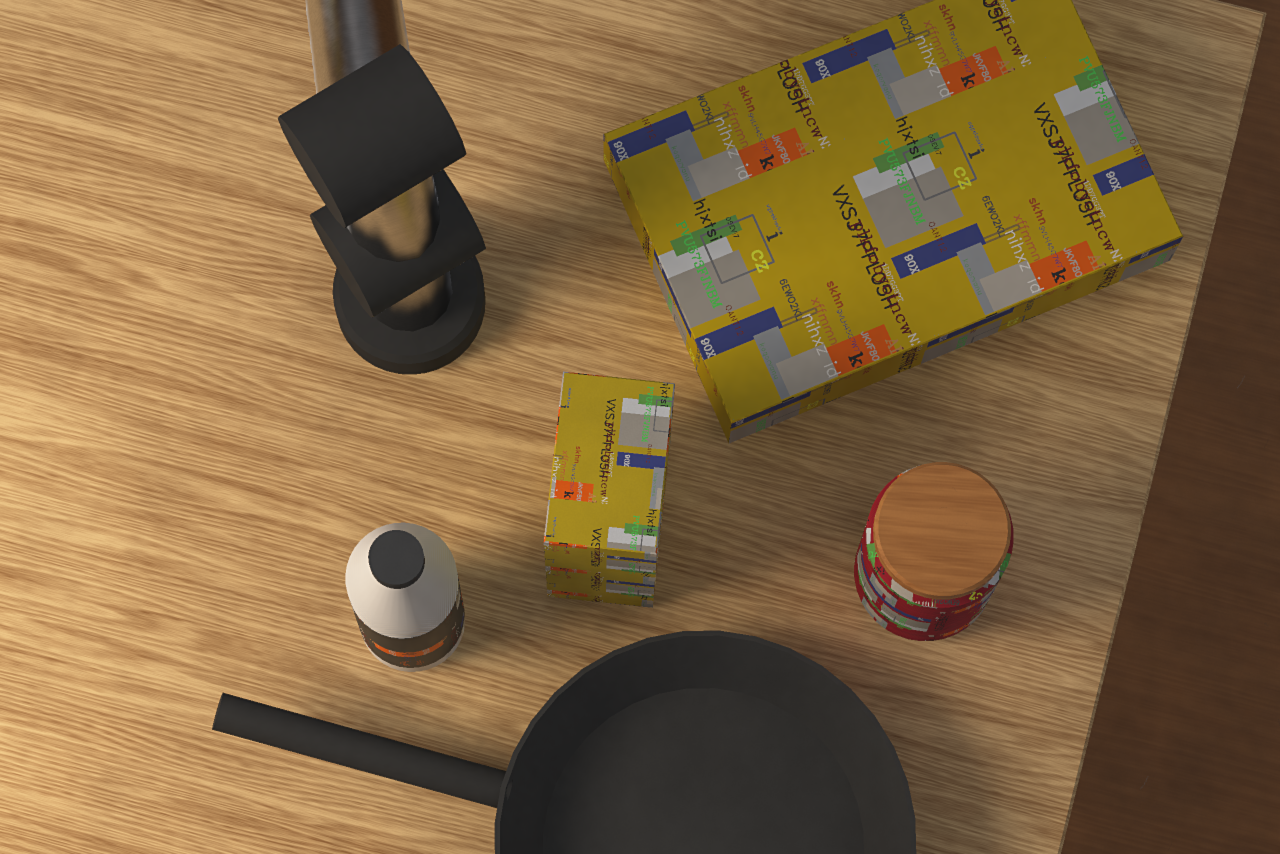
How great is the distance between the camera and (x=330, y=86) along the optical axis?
204.4 centimetres

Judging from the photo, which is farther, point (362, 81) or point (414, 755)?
point (414, 755)

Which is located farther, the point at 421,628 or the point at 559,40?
the point at 559,40

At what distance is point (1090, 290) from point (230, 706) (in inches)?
22.33

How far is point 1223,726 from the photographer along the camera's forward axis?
300.6cm

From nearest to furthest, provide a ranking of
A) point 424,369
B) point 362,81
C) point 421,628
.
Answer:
point 362,81 < point 421,628 < point 424,369

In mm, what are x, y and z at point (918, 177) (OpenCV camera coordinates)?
(164, -147, 2317)

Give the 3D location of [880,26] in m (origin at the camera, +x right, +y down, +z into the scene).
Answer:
(0.142, -0.237, 2.337)

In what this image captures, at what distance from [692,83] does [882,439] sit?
247 mm

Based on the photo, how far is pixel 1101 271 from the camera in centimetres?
231.0

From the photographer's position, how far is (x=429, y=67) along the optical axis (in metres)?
2.387

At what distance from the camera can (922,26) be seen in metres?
2.338

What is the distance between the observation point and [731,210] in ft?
7.583

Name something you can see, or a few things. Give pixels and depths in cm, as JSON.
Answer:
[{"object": "box", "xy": [608, 489], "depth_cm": 216.1}, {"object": "bottle", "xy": [406, 596], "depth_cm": 214.7}]

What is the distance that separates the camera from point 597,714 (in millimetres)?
2287

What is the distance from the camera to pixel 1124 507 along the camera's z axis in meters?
2.331

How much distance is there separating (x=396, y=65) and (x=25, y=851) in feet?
1.793

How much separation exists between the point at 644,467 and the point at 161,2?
466mm
